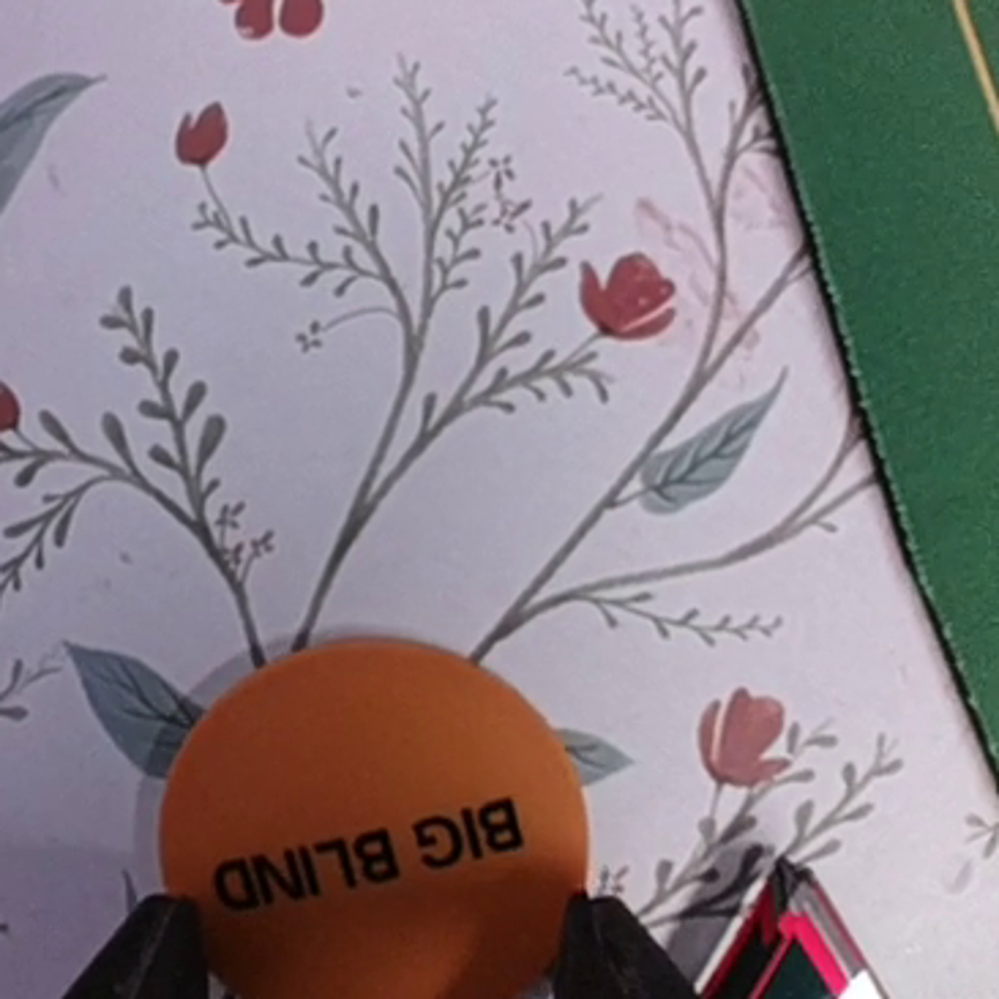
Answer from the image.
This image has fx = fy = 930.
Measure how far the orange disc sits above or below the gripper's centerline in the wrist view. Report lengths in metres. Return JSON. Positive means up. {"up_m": 0.010}
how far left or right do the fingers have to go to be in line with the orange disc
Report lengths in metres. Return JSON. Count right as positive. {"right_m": -0.001}
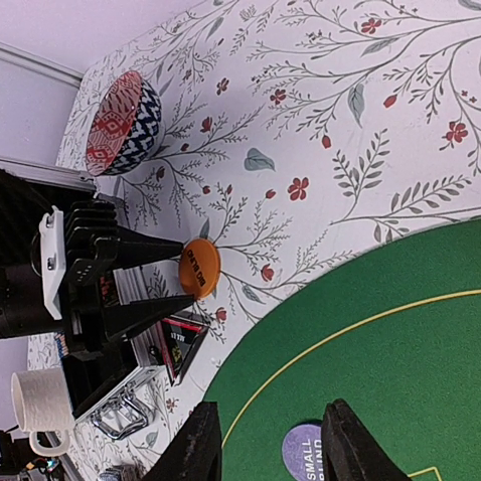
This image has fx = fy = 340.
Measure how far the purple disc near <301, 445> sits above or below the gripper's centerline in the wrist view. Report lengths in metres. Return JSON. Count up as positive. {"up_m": -0.110}
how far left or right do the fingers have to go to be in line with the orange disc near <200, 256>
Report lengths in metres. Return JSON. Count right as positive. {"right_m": -0.053}
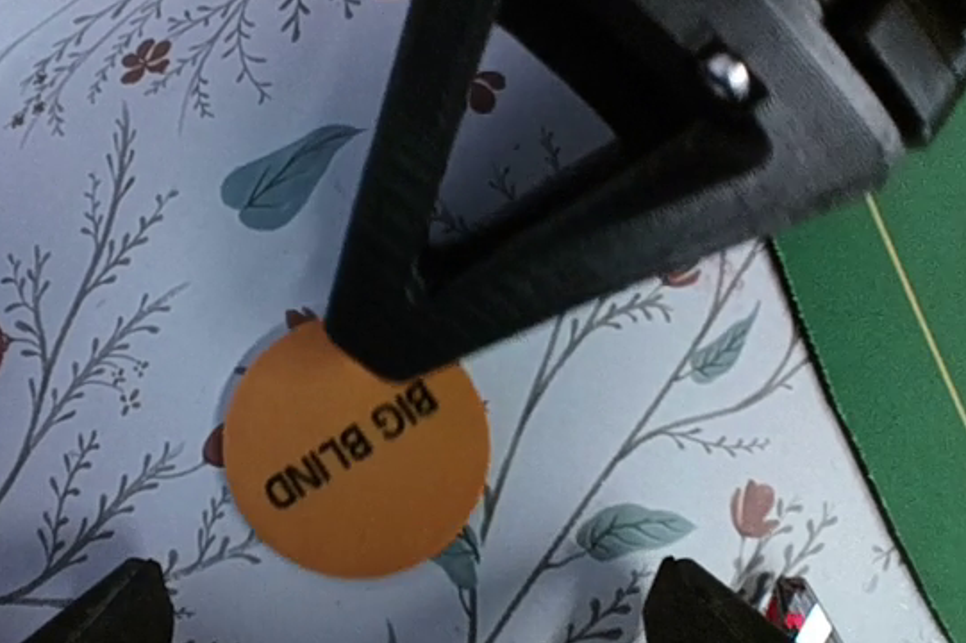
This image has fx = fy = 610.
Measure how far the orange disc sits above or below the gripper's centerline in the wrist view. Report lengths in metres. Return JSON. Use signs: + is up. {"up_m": 0.014}
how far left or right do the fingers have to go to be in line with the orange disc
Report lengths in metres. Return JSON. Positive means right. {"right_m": -0.010}
